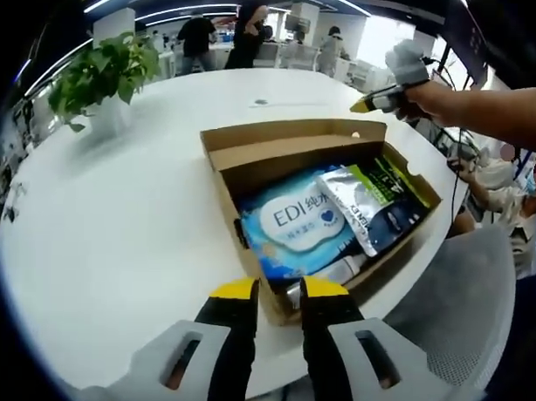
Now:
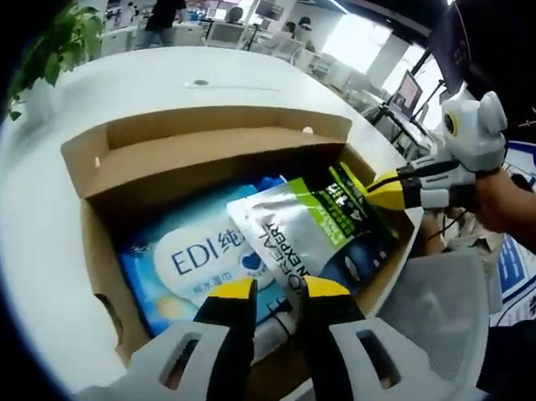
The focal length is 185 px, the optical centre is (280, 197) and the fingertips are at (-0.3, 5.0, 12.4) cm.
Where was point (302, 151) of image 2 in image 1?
[355, 147]
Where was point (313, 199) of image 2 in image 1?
[365, 177]
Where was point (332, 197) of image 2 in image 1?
[377, 177]
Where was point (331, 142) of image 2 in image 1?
[373, 141]
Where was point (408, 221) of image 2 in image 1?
[435, 195]
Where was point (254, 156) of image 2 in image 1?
[324, 150]
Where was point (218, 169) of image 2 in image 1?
[303, 158]
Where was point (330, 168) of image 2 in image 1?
[375, 159]
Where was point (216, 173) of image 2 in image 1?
[301, 160]
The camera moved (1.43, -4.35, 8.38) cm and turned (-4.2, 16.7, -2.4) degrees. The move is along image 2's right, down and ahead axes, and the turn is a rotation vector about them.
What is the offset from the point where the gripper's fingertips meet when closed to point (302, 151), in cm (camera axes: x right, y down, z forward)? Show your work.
Same point in image 1: (355, 147)
Lens distortion: too large to triangulate
Estimated depth ≈ 19.3 cm
Right of the camera = (x - centre x) · depth / focal length = (302 - 280) · 19.3 / 185 = 2.3 cm
Down from the camera = (y - centre y) · depth / focal length = (151 - 197) · 19.3 / 185 = -4.8 cm
Offset = (right, down, depth) - fingertips = (2.3, -4.8, 19.3) - (-0.3, 5.0, 12.4) = (2.6, -9.8, 6.9) cm
Would the fingertips close on that exact spot? no
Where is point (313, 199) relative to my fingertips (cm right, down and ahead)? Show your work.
Same point in image 1: (365, 177)
Lens distortion: small
Without the rotation = (365, 177) rotated by (4.2, -16.7, 2.4) degrees = (307, 168)
Disparity in y = 168 - 199 = -31 px
Pixels from centre = 168 - 197 = -29 px
Depth = (focal length · move down - pixels from centre · move ahead) / disparity = (185 · (-4.35) - (-29) · 8.38) / (-31) = (-804.75 - (-243.02)) / (-31) = -561.73 / (-31) = 18.1 cm
Right of the camera ≈ 3.4 cm
Down from the camera ≈ 0.2 cm
Offset = (right, down, depth) - fingertips = (3.4, 0.2, 18.1) - (-0.3, 5.0, 12.4) = (3.7, -4.8, 5.7) cm
Would the fingertips close on that exact spot? no
